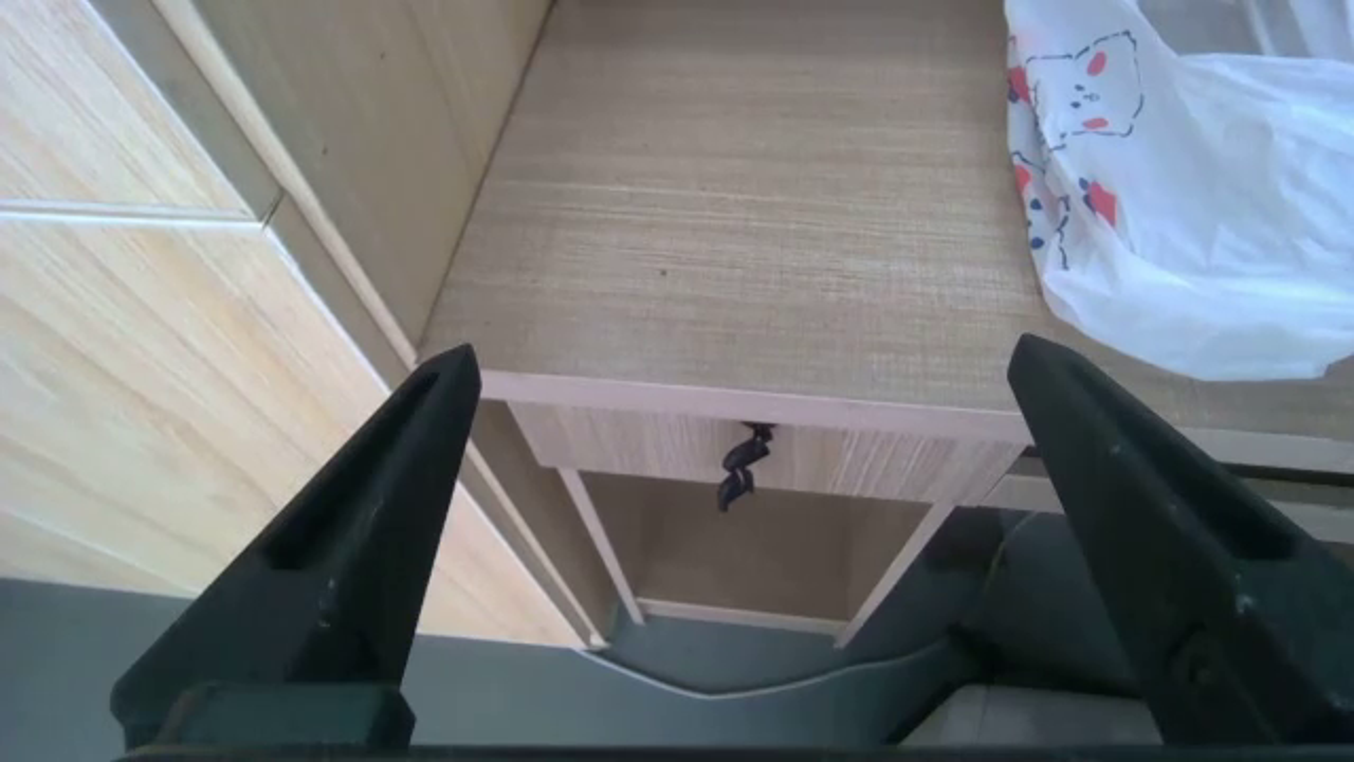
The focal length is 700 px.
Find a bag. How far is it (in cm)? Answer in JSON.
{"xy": [1181, 151], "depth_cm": 28.5}
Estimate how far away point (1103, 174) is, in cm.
31.2
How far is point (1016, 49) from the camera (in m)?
0.388
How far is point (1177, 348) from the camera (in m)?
0.313
